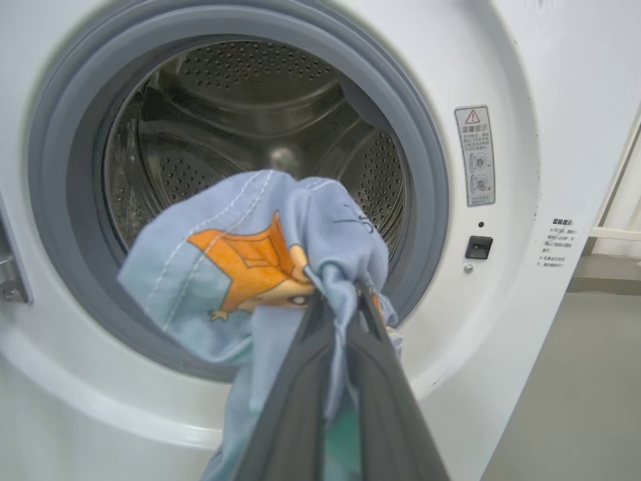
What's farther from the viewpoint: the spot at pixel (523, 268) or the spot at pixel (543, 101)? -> The spot at pixel (523, 268).
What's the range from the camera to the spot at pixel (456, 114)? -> 24.4 cm.
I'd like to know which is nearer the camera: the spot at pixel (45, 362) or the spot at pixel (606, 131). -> The spot at pixel (606, 131).
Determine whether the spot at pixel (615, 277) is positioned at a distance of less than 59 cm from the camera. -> No.
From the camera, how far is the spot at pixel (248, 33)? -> 21.6 cm.
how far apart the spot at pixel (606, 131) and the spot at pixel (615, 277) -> 135.6 cm.
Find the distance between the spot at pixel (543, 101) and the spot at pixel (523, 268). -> 14.4 cm.
